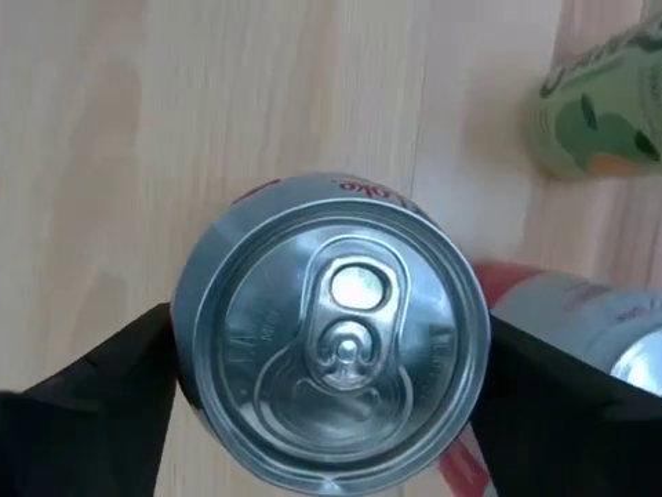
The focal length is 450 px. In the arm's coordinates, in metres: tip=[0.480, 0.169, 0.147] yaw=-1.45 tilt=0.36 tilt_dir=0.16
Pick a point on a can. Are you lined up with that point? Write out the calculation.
Can: pixel (331, 315)
Spot straight below the gripper: (323, 326)
Offset right in the picture ≈ 0.000 m
Offset up in the picture ≈ 0.006 m
Picture right, in the arm's axes = (cos(yaw), sin(yaw)) = (cos(-1.45), sin(-1.45)) = (0.121, -0.993)
Picture up, in the arm's axes = (-sin(yaw), cos(yaw)) = (0.993, 0.121)
Move = offset right × picture right + offset up × picture up = 0.000 × (0.121, -0.993) + 0.006 × (0.993, 0.121) = (0.006, 0.001) m
Target = tip + move = (0.480, 0.169) + (0.006, 0.001) = (0.486, 0.170) m
Distance to move = √(0.006² + 0.001²) = 0.006 m
Lined up (within 0.02 m)? 0.006 < 0.02, so yes
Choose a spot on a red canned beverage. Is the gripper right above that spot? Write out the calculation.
Red canned beverage: pixel (635, 332)
Spot straight below the gripper: (323, 326)
Offset right in the picture ≈ 0.099 m
Offset up in the picture ≈ -0.007 m
Picture right, in the arm's axes = (cos(yaw), sin(yaw)) = (cos(-1.45), sin(-1.45)) = (0.121, -0.993)
Picture up, in the arm's axes = (-sin(yaw), cos(yaw)) = (0.993, 0.121)
Move = offset right × picture right + offset up × picture up = 0.099 × (0.121, -0.993) + (-0.007) × (0.993, 0.121) = (0.005, -0.099) m
Target = tip + move = (0.480, 0.169) + (0.005, -0.099) = (0.485, 0.070) m
Distance to move = √(0.005² + (-0.099)²) = 0.099 m
Lined up (within 0.02 m)? 0.099 ≥ 0.02, so no
